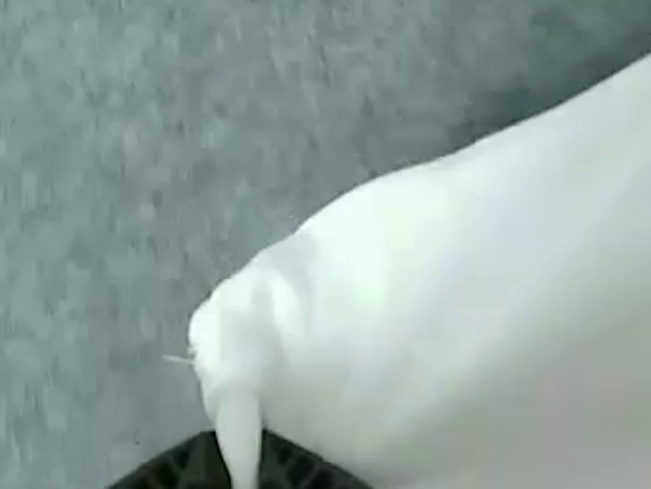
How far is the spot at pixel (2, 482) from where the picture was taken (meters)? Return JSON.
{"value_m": 0.282}
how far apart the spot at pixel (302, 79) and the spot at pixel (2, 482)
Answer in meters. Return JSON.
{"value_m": 0.167}
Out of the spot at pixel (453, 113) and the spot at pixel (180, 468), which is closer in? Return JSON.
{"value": "spot at pixel (180, 468)"}
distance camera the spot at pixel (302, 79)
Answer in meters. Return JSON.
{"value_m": 0.279}
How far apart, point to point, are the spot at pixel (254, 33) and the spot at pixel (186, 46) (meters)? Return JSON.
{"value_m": 0.026}
